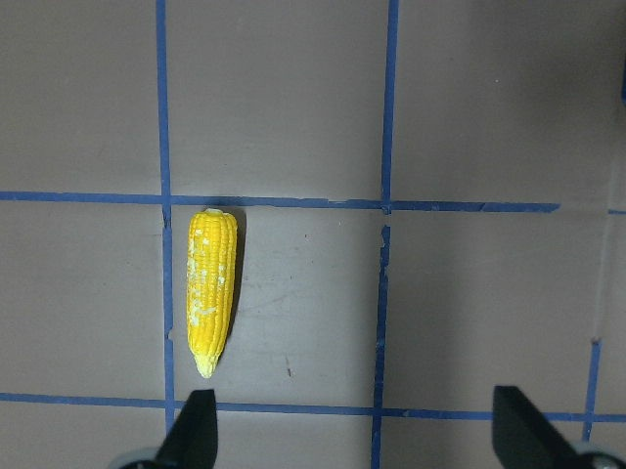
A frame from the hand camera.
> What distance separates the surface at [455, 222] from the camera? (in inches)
19.2 in
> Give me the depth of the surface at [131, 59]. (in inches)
18.4 in
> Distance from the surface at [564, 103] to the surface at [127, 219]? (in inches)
18.6 in
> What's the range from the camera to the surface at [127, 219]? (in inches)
19.5 in
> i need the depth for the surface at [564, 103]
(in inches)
18.3 in
